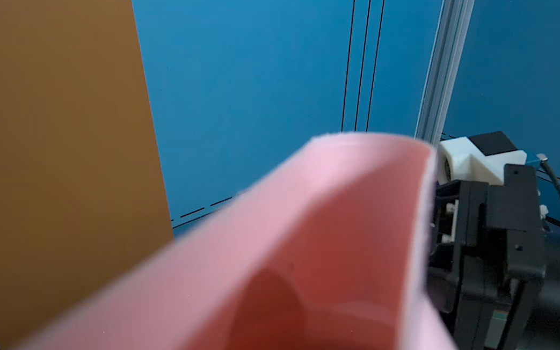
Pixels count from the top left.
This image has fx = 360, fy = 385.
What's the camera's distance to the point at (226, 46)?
roughly 45.9 cm

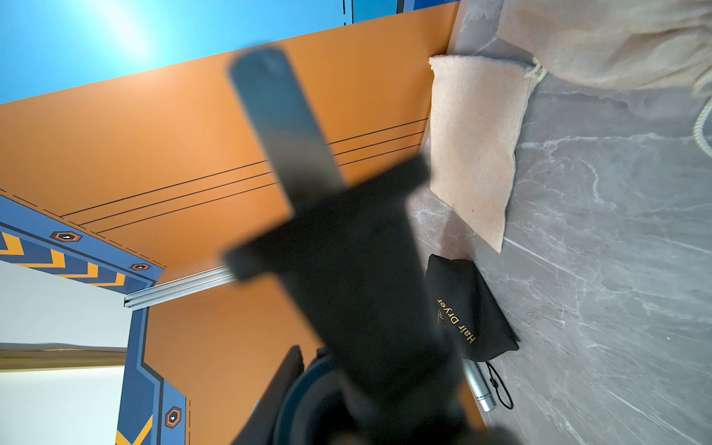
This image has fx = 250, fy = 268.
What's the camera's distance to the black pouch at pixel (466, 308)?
roughly 44.1 cm

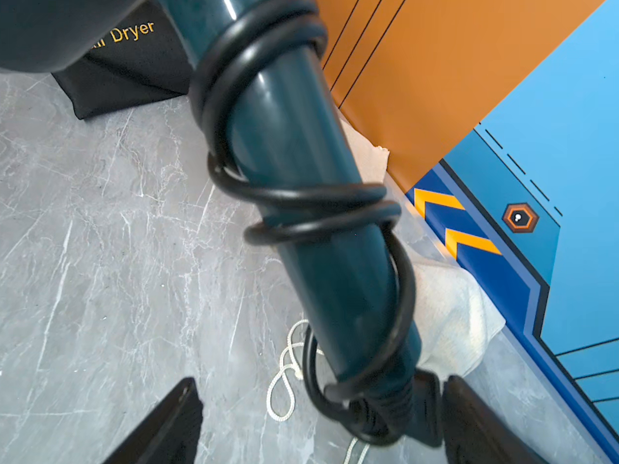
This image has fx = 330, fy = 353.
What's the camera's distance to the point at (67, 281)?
roughly 30.2 cm

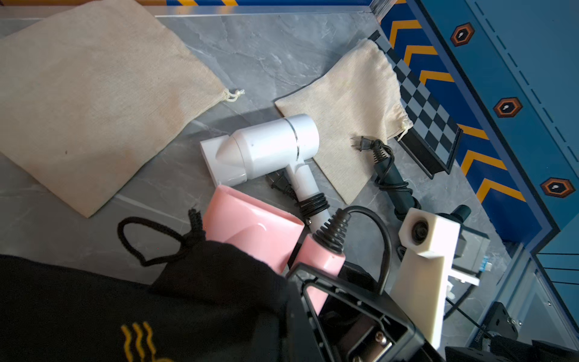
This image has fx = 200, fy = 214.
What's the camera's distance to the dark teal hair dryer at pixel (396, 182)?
roughly 35.8 cm

